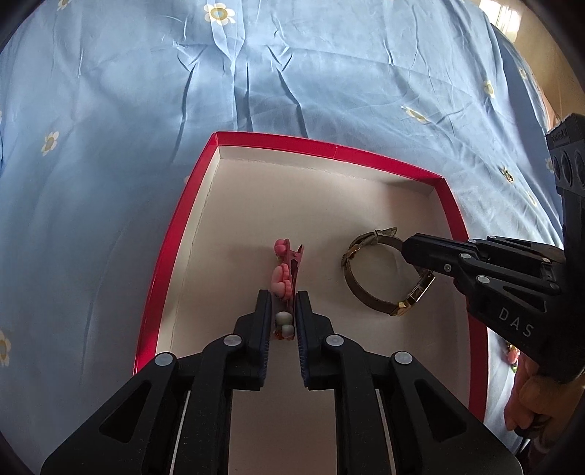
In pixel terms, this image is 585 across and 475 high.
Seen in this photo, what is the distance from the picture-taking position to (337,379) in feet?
0.21

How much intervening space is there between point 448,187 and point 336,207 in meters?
0.11

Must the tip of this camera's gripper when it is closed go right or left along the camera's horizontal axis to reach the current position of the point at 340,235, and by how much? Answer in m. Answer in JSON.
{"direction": "right", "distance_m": 0.041}

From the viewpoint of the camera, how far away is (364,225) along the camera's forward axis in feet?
0.52

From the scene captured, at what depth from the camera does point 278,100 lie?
22.8 centimetres

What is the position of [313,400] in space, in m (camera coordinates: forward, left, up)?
(0.100, -0.018, -0.088)

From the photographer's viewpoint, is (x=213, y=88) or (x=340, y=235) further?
(x=213, y=88)

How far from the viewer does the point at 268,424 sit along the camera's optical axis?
9.0 cm

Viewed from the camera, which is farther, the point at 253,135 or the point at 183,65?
the point at 183,65

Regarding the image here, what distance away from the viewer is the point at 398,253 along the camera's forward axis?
152 mm

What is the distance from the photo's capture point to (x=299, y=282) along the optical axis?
13.4 centimetres

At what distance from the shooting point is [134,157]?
191 mm

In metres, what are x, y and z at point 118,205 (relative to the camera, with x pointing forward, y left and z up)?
(0.155, 0.140, 0.030)

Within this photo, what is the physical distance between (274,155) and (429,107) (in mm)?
312

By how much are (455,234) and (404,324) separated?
0.304ft

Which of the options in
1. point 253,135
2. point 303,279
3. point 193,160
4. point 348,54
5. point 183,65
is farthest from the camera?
point 348,54

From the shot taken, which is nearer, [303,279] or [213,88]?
[303,279]

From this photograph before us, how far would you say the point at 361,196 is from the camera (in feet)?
0.56

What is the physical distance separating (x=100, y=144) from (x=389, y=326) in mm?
352

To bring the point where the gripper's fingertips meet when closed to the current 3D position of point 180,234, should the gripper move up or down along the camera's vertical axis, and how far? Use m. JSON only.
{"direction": "up", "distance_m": 0.038}

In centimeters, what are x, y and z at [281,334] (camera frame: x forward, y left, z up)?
(10.5, 0.0, -4.6)

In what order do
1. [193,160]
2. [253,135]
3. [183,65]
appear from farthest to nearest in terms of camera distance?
[183,65] > [193,160] > [253,135]

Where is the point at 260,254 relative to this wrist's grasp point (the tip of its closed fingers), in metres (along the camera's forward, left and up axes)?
(0.009, 0.013, 0.026)

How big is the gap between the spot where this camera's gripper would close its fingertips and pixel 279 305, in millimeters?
12

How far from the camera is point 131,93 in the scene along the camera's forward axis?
21.0 cm

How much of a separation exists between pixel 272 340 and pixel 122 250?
116mm

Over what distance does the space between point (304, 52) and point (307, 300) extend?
0.34 metres
